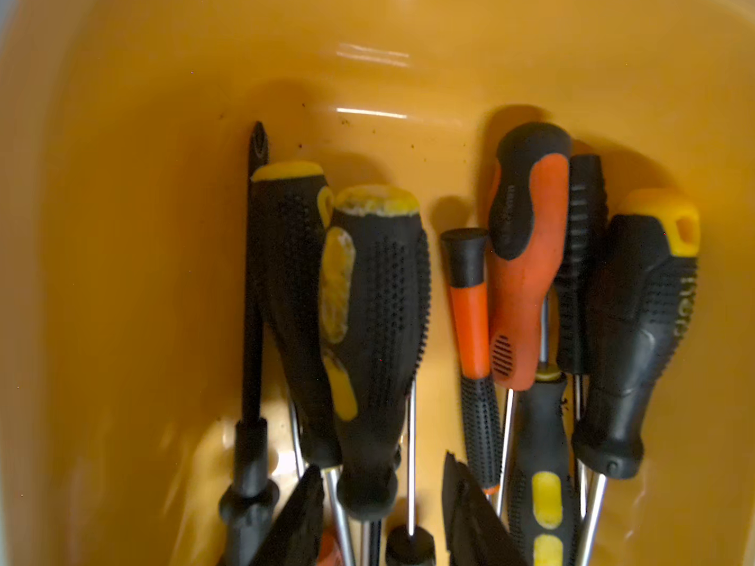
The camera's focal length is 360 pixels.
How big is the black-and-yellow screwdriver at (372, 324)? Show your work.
Actual size ≈ 8.3 cm
Opposite edges: (360, 520), (381, 185)
Apparent size = √((381 - 360)² + (520 - 185)²) = 336 px
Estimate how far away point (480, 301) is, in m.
0.12
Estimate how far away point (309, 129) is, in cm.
10.3
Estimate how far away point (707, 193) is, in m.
0.10
